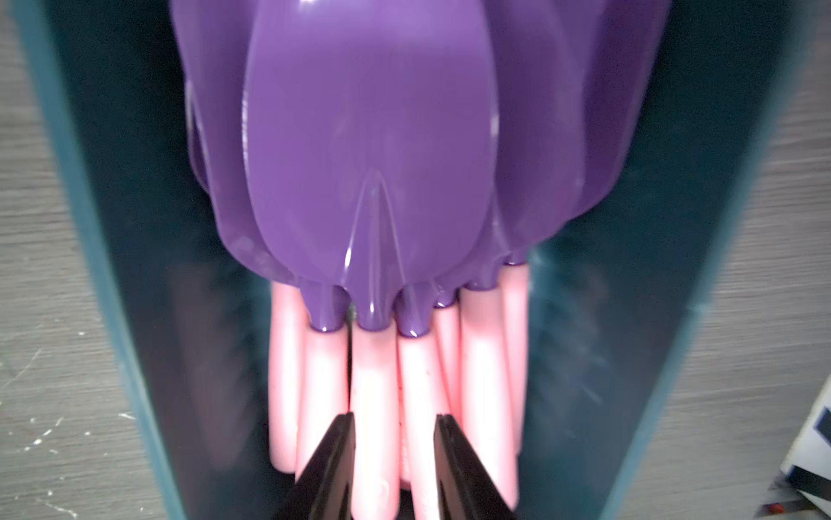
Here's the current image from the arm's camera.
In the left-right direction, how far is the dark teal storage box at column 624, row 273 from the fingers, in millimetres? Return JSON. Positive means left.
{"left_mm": -83}

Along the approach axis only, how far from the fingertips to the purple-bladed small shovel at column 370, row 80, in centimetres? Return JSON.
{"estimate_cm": 1.3}

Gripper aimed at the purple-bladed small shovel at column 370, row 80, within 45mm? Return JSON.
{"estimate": false}

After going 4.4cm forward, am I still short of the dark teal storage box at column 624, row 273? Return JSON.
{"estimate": false}

